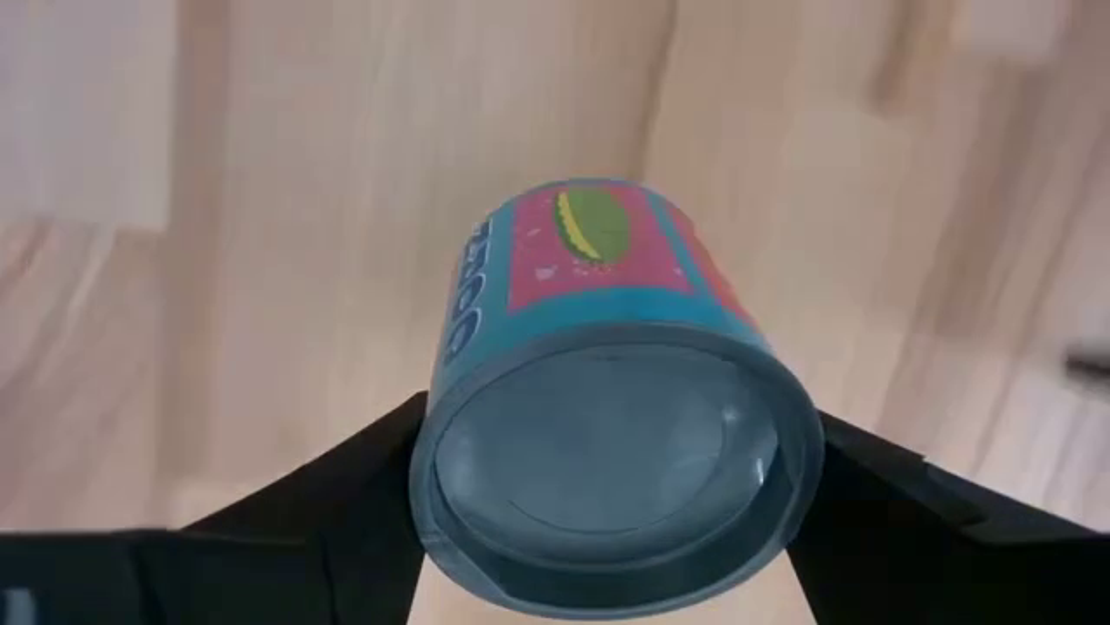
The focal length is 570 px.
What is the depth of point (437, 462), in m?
0.086
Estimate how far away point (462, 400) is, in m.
0.073
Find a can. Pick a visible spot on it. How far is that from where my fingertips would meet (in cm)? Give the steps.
Where the fingertips would meet: at (607, 413), depth: about 10.9 cm
Can: at (614, 476), depth: about 9.3 cm
Ahead = object depth - fingertip depth = 9.3 - 10.9 = -1.6 cm
Right of the fingertips: about 0.0 cm
Down from the fingertips: about 0.8 cm
Total distance = sqrt(ahead^2 + right^2 + down^2) = sqrt((-1.6)^2 + 0.0^2 + 0.8^2) = 1.8 cm
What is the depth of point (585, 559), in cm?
9.9
